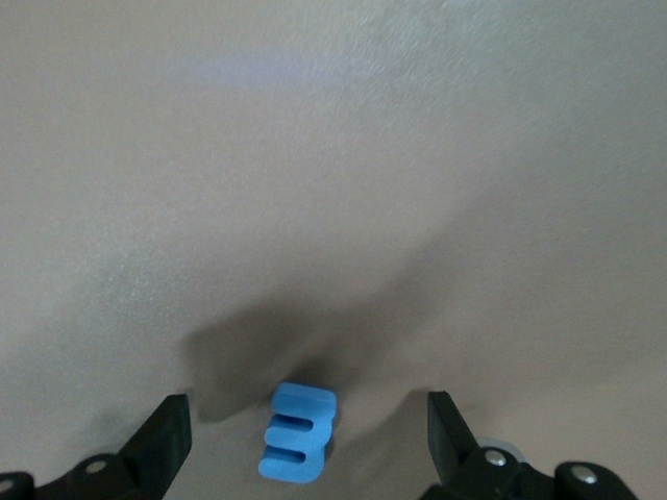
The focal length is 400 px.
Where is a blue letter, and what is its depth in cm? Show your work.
Position in the image: (300, 432)
Edges: (267, 428), (329, 440)
Size in pixels = √((329 − 267)² + (440 − 428)²) = 63 px
Physical size ≈ 2.4 cm
Depth = focal length × physical size ÷ size in pixels = 400 × 2.4 ÷ 63 = 15.2 cm
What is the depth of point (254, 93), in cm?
13.6
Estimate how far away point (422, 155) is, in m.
0.141
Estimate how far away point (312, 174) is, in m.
0.141
